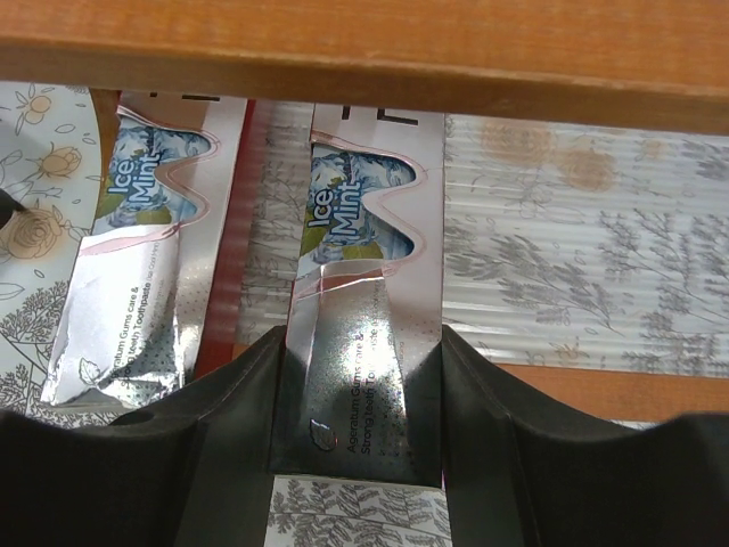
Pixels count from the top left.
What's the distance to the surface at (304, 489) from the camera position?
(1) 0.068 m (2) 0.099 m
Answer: 2
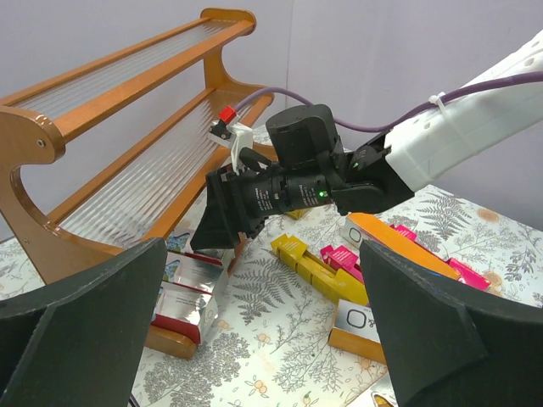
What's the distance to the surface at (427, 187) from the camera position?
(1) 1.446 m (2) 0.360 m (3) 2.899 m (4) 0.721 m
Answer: 4
